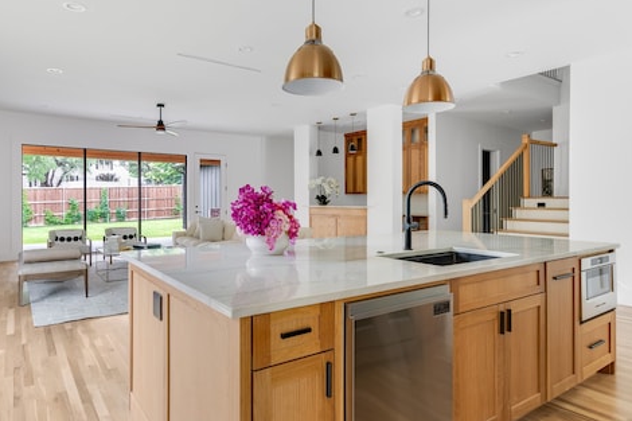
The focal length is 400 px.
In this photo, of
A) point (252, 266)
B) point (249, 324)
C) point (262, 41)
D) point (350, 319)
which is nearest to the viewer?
point (249, 324)

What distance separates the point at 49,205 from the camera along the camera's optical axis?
725cm

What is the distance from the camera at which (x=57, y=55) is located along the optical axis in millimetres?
3926

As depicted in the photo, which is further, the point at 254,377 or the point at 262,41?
the point at 262,41

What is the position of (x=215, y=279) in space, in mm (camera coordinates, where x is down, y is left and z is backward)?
(259, 383, -1479)

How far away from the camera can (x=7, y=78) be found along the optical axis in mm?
4678

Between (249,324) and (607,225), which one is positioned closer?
(249,324)

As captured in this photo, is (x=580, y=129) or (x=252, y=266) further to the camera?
(x=580, y=129)

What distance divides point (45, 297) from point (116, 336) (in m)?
1.80

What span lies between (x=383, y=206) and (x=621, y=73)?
3401 millimetres

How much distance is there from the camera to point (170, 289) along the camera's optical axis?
1581 millimetres

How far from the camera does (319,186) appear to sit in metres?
8.18

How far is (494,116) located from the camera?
812cm

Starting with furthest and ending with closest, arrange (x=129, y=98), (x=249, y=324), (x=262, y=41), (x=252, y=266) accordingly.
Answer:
(x=129, y=98)
(x=262, y=41)
(x=252, y=266)
(x=249, y=324)

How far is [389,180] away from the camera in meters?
6.80

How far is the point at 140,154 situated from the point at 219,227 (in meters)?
3.34

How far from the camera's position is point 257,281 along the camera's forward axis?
1.45 metres

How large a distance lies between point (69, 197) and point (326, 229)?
514 centimetres

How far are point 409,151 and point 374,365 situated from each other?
284 inches

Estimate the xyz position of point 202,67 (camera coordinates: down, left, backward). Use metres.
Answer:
(-1.68, 1.35, -4.54)

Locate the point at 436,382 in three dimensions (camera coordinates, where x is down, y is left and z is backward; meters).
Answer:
(0.68, -0.47, -1.66)

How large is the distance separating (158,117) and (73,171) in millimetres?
2107

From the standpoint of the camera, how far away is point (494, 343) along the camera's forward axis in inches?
77.1
